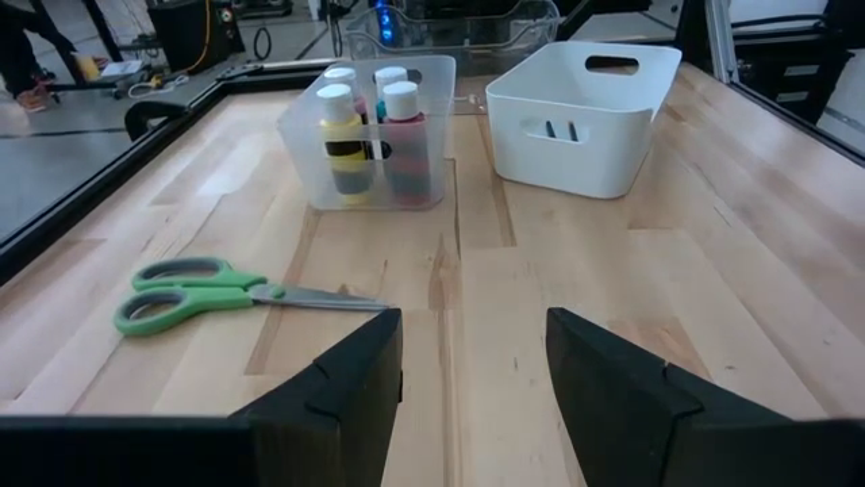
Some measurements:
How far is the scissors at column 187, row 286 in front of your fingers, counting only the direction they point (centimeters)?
18.7 centimeters more.

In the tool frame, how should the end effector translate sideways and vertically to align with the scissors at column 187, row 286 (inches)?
Aligning the claw with the scissors at column 187, row 286 in gripper coordinates takes 7.5 inches to the left and 3.0 inches down.

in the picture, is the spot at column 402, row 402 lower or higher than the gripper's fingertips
In the picture, the spot at column 402, row 402 appears lower than the gripper's fingertips.

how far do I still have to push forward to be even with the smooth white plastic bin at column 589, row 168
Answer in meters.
The smooth white plastic bin at column 589, row 168 is 0.262 meters ahead.

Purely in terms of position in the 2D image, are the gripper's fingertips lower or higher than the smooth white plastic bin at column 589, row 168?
In the 2D image, the gripper's fingertips appear lower than the smooth white plastic bin at column 589, row 168.

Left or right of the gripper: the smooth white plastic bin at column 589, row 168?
My answer: right.

